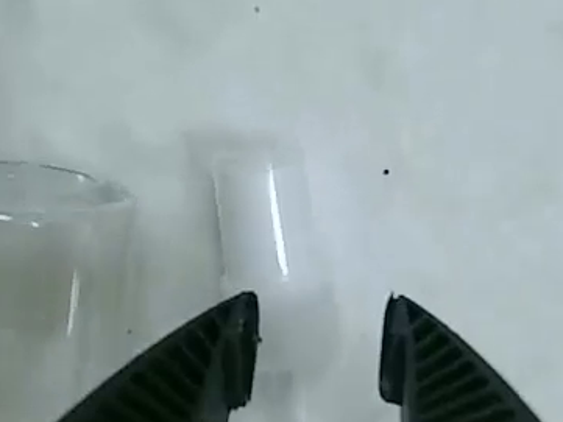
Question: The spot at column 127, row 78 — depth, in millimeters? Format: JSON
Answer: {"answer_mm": 159}

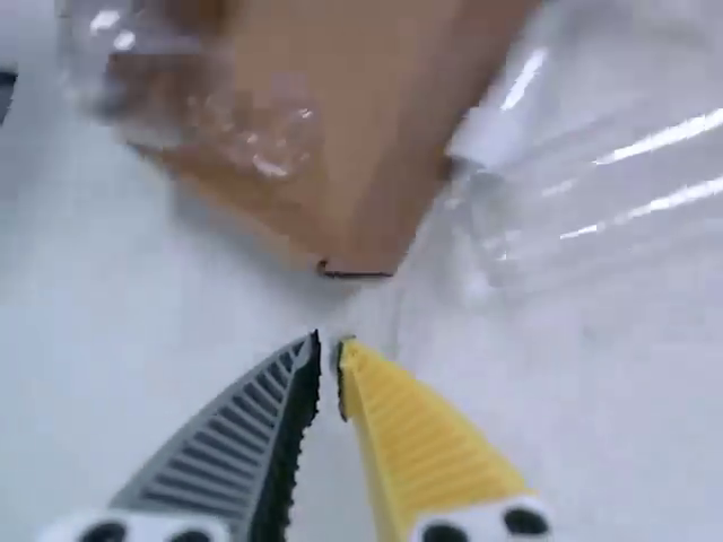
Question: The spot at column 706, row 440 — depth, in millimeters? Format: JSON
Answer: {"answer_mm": 150}

